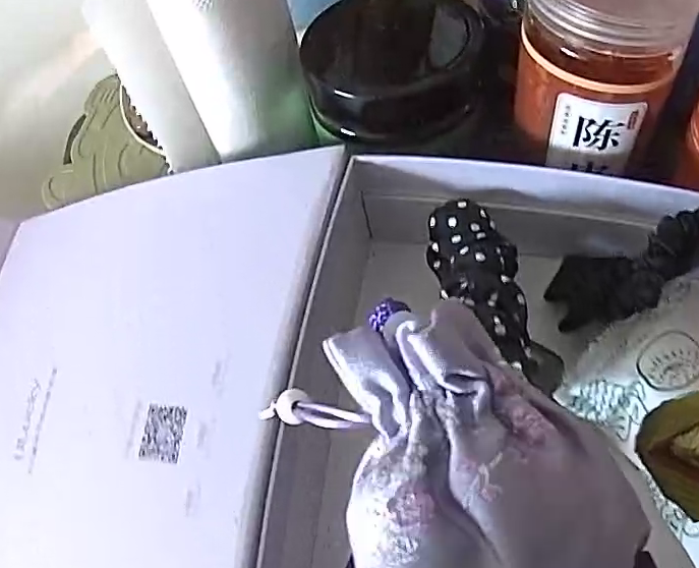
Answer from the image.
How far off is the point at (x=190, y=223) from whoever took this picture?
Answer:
About 9.7 in.
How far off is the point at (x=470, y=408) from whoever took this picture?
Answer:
About 3.9 in.
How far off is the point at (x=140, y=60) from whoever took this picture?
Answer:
About 8.6 in.
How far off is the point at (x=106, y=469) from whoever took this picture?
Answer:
About 8.1 in.
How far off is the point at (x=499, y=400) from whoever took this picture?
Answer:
About 3.9 in.
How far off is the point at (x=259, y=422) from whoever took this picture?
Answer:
About 7.3 in.
